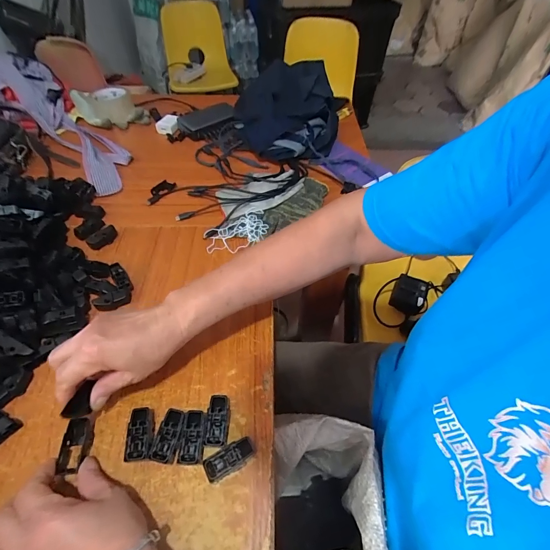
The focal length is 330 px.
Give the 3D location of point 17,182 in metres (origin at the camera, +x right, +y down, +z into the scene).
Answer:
(-0.402, -0.144, 0.513)

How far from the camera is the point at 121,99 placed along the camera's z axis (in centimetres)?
75.7

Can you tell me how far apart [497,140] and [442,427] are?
8.60 inches

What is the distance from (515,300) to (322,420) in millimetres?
263

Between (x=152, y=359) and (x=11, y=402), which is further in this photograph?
(x=11, y=402)

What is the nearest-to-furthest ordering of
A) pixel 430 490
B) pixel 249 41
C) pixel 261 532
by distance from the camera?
pixel 430 490 → pixel 261 532 → pixel 249 41

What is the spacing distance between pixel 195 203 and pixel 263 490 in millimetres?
446

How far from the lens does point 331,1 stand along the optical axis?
1.799 m

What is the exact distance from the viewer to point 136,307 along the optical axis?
44.6 cm

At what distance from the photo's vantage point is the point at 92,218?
1.792 ft

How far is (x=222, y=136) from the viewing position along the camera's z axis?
70.2 cm

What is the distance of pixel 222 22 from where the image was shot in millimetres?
2338

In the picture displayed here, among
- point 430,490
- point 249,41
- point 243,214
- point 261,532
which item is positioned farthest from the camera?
point 249,41

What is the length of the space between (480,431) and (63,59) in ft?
5.198

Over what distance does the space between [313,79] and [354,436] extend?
76.6 cm

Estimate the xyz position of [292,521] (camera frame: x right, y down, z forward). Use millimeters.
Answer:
(34, 469, 625)

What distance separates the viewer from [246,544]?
0.963ft

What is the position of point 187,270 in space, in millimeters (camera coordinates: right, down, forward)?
(-130, -7, 488)

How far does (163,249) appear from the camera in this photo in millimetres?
508

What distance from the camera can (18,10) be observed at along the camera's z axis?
3.768ft

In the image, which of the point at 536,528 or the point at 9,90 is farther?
the point at 9,90

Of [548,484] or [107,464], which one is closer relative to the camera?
[548,484]

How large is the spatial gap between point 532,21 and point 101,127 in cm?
259.9
